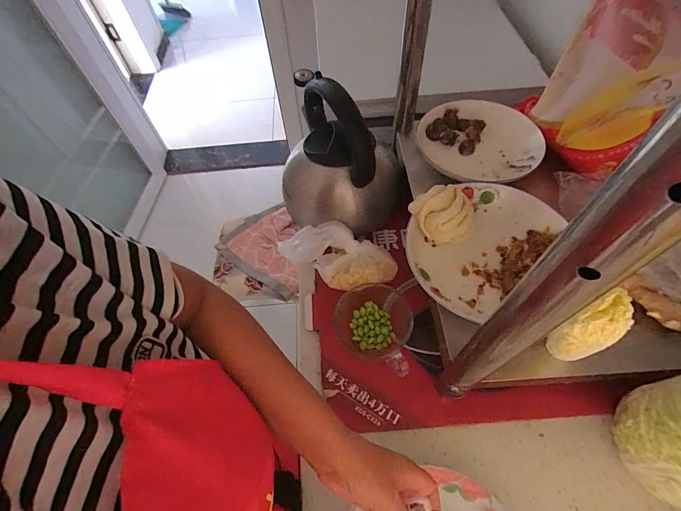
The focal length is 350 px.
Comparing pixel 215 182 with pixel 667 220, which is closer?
pixel 667 220

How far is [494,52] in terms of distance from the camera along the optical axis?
1.012 m

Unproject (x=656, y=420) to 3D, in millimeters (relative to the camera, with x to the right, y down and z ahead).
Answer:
(319, 166, 352)

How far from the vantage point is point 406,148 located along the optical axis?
0.633 m

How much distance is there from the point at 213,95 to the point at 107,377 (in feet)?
6.060

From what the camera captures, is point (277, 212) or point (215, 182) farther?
point (215, 182)

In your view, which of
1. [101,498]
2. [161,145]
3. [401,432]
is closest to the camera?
[101,498]

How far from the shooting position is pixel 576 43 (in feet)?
1.627

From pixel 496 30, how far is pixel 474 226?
2.409 feet

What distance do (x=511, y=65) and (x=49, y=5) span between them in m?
1.561

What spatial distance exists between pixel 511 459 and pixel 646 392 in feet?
0.569

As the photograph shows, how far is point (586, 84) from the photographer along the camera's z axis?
49.3 centimetres

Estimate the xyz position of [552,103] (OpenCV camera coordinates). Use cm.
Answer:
(32.2, -23.2, 53.1)

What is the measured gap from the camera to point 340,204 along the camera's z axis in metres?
0.553

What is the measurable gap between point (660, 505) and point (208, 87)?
2.034 metres

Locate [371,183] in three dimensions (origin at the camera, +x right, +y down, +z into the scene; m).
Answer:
(0.049, -0.113, 0.551)

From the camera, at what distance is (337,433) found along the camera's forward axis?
310 mm

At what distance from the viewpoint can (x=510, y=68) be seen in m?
1.015

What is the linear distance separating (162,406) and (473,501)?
1.251ft

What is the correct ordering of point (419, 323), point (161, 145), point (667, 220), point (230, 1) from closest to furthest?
point (667, 220) → point (419, 323) → point (161, 145) → point (230, 1)

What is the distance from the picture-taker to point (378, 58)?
58.96 inches

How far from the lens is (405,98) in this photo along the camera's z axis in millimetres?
587

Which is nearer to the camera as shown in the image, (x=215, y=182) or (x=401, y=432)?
(x=401, y=432)
